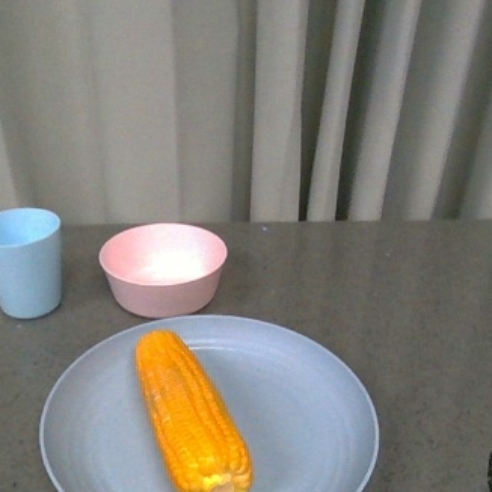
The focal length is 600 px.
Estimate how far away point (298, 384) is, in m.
0.457
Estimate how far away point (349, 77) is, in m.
0.624
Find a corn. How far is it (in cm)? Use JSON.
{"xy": [204, 448], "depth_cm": 35.1}
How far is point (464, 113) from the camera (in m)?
0.678
